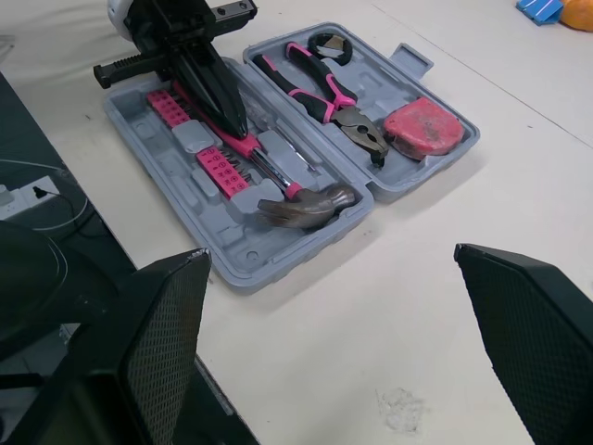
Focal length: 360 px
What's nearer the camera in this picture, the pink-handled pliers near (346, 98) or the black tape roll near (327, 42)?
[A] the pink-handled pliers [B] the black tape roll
A
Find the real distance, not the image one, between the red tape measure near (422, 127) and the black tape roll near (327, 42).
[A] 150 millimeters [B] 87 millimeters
A
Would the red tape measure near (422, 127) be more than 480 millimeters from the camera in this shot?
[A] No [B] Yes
A
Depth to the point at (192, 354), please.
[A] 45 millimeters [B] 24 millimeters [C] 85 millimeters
C
